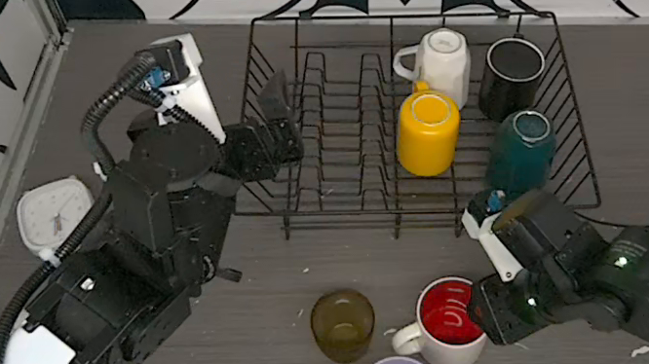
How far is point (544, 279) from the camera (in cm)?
67.9
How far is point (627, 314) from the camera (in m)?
0.58
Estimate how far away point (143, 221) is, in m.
0.48
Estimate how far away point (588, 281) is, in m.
0.60
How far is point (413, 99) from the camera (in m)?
0.98
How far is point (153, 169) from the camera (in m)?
0.48
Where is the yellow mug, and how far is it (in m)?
(429, 119), 0.958 m
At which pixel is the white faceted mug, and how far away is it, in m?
(442, 55), 1.012 m
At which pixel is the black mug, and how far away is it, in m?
(515, 67), 1.018 m
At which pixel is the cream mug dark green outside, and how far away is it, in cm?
(525, 138), 92.1 cm
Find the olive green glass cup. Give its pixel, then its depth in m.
(342, 323), 0.895 m
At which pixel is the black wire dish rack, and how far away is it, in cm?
(421, 113), 96.0 cm
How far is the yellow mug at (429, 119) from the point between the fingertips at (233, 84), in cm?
33.5
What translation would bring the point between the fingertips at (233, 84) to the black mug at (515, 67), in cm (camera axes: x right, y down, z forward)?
32.6, -2.9, 32.4
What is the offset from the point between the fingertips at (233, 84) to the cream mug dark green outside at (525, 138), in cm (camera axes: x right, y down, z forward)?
32.1, 6.4, 22.7
